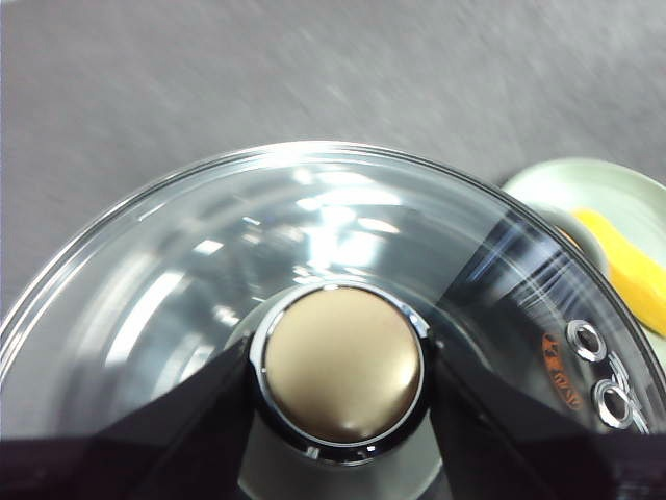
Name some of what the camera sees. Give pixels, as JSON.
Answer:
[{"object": "glass lid", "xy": [199, 271]}]

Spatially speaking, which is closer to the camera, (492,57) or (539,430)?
(539,430)

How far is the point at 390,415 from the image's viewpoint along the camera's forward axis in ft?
0.33

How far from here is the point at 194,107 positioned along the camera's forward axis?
44.3 centimetres

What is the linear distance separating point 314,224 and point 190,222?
0.05 meters

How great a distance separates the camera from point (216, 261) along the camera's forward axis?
0.691 ft

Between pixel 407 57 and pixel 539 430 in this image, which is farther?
pixel 407 57

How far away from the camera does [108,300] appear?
18.8cm

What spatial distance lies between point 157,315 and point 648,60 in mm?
592

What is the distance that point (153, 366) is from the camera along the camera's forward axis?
197 mm

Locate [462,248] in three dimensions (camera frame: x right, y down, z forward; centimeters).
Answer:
(5.3, -0.1, 20.6)

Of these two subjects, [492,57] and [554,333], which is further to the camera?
[492,57]

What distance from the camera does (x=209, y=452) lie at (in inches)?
3.56

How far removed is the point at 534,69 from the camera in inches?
20.12

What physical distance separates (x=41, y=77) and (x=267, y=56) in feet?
0.71

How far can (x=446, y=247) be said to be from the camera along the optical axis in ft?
0.68

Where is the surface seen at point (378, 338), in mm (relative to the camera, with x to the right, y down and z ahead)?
(9, 20, 110)

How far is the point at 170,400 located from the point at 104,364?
112 mm
